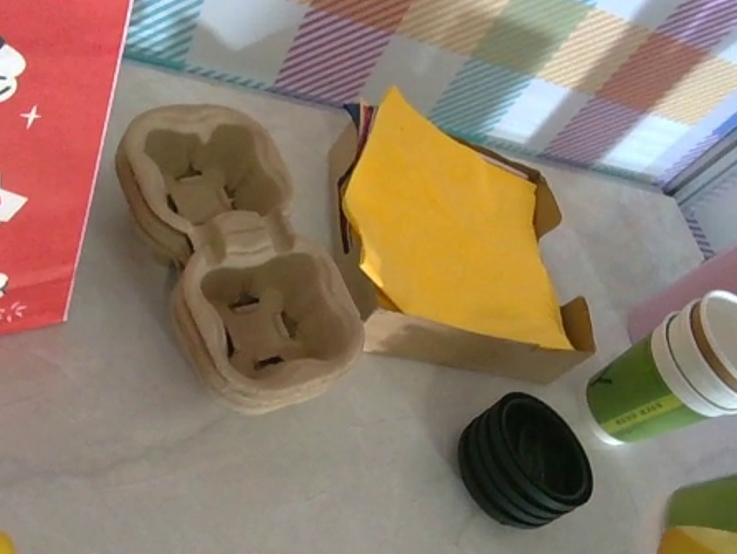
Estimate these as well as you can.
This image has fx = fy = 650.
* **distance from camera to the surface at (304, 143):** 0.601 metres
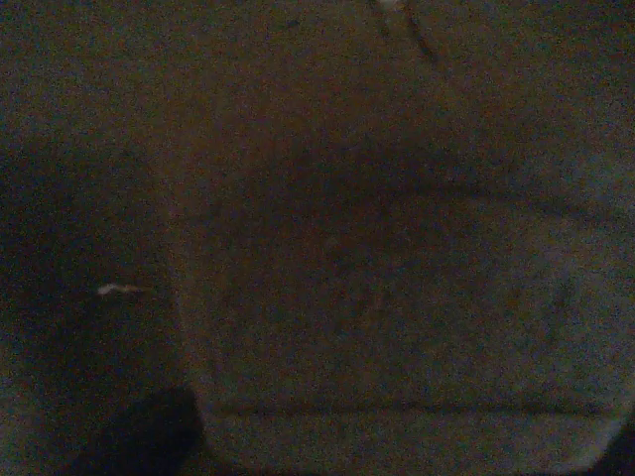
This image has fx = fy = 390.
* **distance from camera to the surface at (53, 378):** 0.086 metres
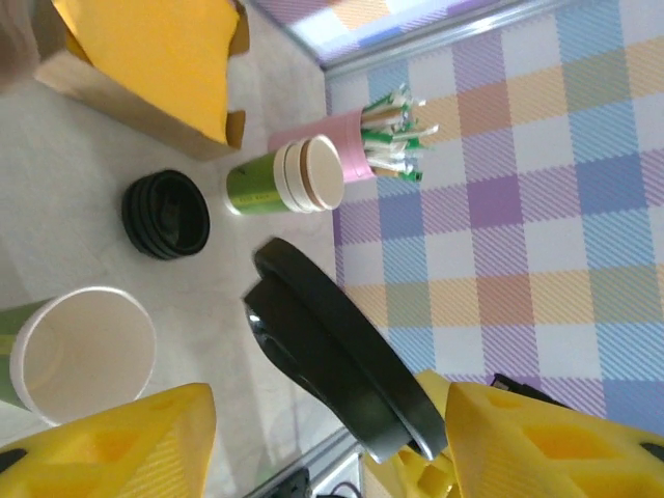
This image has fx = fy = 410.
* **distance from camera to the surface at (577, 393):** 0.661 metres
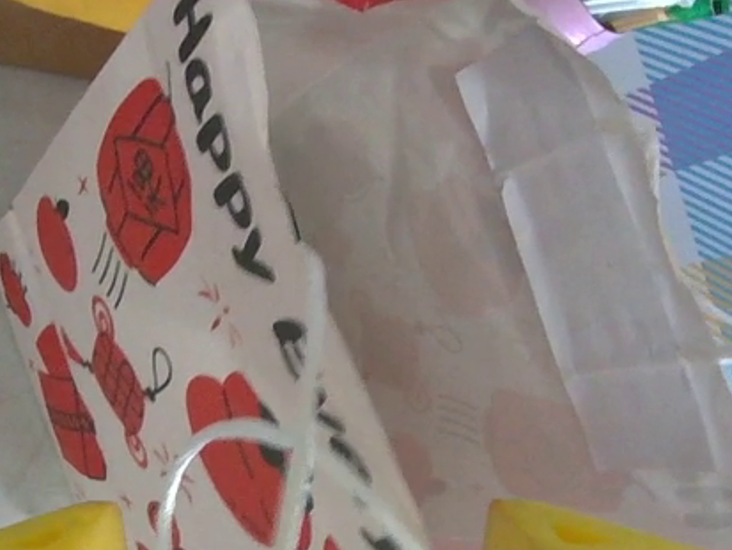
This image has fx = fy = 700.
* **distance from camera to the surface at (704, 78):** 0.660 metres
